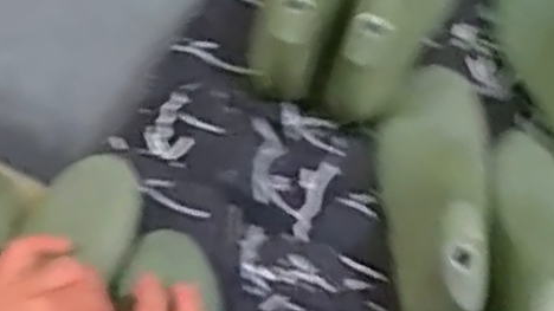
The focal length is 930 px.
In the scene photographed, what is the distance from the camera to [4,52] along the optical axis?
0.793m

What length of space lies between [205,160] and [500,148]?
0.208m

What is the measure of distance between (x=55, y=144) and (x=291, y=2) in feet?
0.794

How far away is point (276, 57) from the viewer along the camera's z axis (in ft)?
2.137

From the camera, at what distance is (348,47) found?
2.101 feet

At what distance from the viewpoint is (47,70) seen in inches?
30.94

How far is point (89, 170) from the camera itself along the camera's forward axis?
0.644 m

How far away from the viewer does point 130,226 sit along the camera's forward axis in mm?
623

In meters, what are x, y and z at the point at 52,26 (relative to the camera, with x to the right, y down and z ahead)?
(-0.198, -0.114, 0.804)

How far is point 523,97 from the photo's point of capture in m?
0.716

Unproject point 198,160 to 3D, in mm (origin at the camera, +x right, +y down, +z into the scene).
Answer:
(-58, 3, 678)

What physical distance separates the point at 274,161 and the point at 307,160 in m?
0.024

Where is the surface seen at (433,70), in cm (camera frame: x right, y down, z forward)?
(11.6, -6.3, 69.3)

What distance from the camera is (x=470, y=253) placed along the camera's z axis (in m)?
0.574

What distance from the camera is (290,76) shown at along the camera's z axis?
65.7 cm
